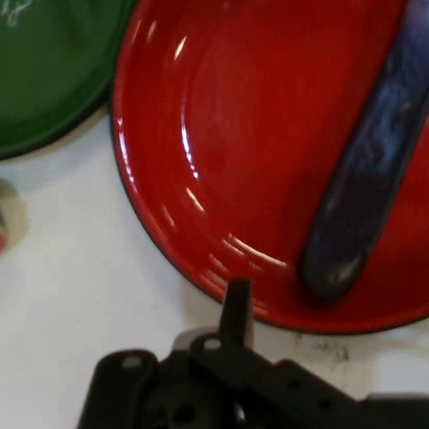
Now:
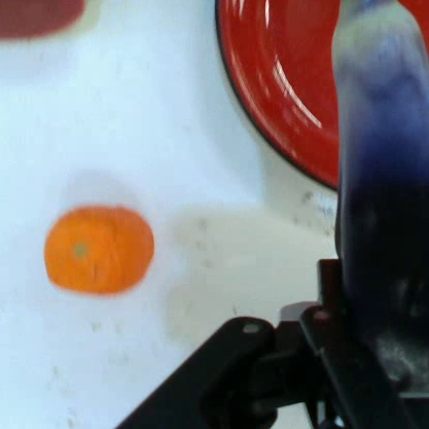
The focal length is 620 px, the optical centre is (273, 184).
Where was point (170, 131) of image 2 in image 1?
[136, 312]
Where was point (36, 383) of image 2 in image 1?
out of view
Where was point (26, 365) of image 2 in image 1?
out of view
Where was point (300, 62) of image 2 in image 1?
[240, 205]
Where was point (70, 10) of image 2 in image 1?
out of view
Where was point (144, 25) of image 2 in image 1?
[73, 216]
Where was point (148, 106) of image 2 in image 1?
[106, 295]
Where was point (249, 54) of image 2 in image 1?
[185, 220]
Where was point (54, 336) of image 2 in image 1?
out of view
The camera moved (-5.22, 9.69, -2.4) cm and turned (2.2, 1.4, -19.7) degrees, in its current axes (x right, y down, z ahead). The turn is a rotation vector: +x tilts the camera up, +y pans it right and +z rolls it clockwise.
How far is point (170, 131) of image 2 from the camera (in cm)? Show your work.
Match in image 1: (136, 312)
Lens distortion: small
Without the rotation = (136, 312) rotated by (-2.2, -1.4, 19.7) degrees = (79, 280)
Parallax in y = 280 - 131 = 149 px
Pixels from centre = 280 - 184 = 96 px
Depth = (focal length * move down - pixels from centre * move ahead) / parallax = (620 * 9.69 - 96 * (-2.4)) / 149 = (6007.8 - (-230.4)) / 149 = 6238.2 / 149 = 41.9 cm
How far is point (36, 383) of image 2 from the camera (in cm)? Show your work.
Match in image 1: out of view, so can't triangulate
Depth by eye: about 42.1 cm
